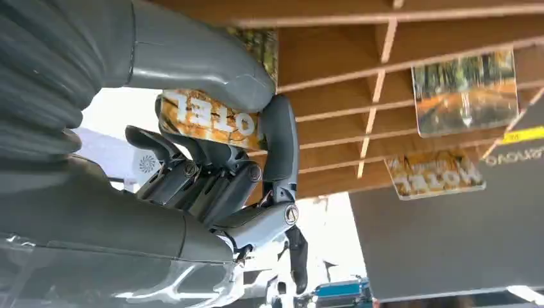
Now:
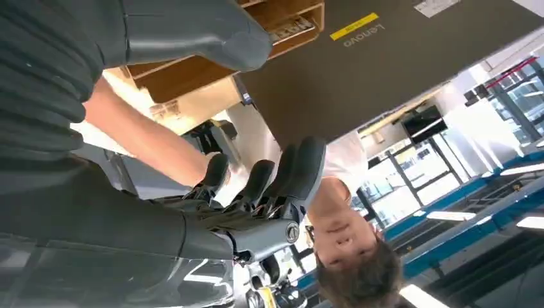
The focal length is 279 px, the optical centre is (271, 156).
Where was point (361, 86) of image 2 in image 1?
[496, 235]
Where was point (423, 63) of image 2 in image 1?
out of view
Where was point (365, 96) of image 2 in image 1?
[498, 252]
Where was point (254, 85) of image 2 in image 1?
hidden
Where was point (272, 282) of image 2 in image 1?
[297, 294]
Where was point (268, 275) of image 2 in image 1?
[295, 285]
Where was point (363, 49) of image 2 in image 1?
[514, 179]
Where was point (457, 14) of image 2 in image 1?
out of view
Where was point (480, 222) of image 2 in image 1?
out of view
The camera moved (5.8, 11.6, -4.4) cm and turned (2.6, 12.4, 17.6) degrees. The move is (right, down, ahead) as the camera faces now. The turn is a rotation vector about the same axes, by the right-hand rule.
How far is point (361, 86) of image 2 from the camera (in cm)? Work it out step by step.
In image 1: (496, 235)
Lens distortion: small
Without the rotation = (496, 235) rotated by (-2.6, -12.4, -17.6) degrees = (425, 182)
Shift in y = 182 − 86 = 96 px
Pixels from centre = 182 − 156 = 26 px
Depth = (focal length × move down − pixels from centre × move ahead) ÷ shift = (279 × 11.6 − 26 × (-4.4)) ÷ 96 = (3236.4 − (-114.4)) ÷ 96 = 3350.8 ÷ 96 = 34.9 cm
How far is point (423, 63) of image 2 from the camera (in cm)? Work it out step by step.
In image 1: out of view, so can't triangulate
Estimated depth ≈ 34.1 cm
